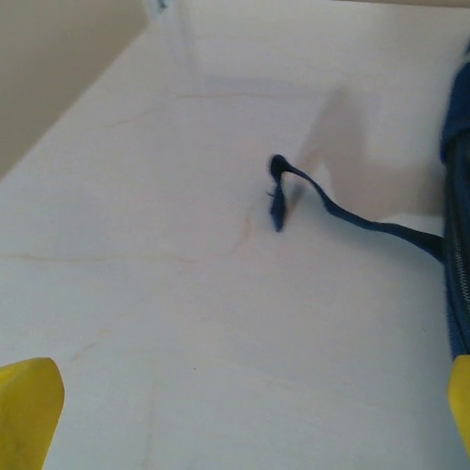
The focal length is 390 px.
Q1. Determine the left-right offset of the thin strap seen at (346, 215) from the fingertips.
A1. Close to 5.2 centimetres to the right.

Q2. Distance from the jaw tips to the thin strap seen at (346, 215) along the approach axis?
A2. Approx. 12.9 centimetres.

